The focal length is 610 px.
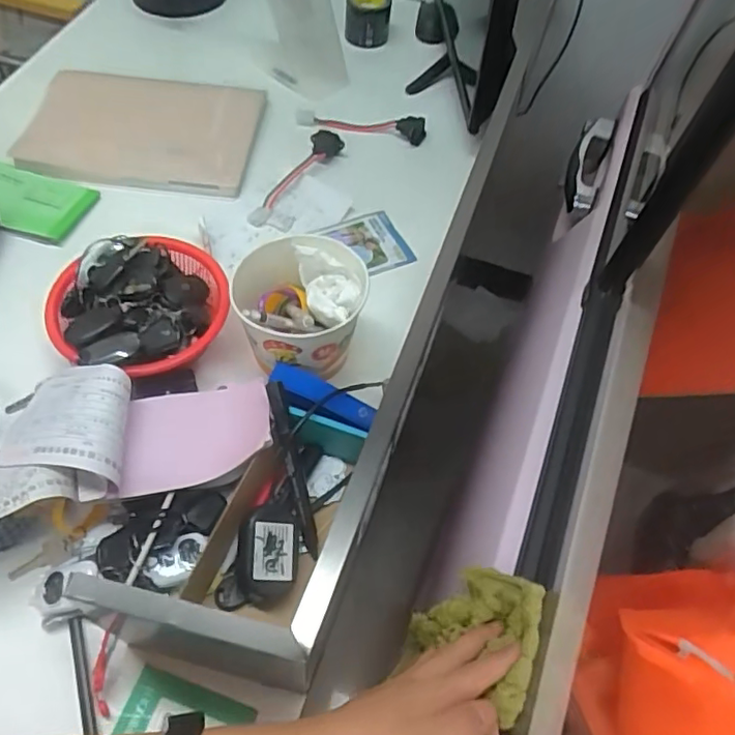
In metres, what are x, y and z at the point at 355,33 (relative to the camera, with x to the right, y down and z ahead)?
(-0.022, -0.493, 0.963)

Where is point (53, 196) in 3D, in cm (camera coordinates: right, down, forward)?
(-37.9, -20.3, 73.5)

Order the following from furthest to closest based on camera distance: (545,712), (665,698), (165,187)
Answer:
(165,187) > (665,698) > (545,712)

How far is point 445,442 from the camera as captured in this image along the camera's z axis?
1.41 meters

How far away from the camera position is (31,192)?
73.8 cm

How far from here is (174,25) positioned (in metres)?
0.99

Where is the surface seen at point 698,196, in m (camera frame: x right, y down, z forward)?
(0.557, -0.285, 1.108)

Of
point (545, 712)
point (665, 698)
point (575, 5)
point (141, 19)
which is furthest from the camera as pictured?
point (575, 5)

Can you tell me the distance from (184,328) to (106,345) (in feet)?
0.24

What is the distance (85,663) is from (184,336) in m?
0.29

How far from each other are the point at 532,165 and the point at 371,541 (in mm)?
968

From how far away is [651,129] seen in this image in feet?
2.71

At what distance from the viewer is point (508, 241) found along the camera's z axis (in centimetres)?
167.7

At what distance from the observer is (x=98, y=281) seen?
0.61 metres

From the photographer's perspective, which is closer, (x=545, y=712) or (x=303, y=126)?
(x=545, y=712)

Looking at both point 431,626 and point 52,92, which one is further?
point 52,92

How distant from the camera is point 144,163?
762 millimetres

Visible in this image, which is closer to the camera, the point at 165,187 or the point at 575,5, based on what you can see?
the point at 165,187

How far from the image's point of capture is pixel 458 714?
1.166 feet

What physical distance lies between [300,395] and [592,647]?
472 millimetres

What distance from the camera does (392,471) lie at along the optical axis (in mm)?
1414

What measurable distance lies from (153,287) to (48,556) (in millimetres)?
265

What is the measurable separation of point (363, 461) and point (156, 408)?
24.1 centimetres
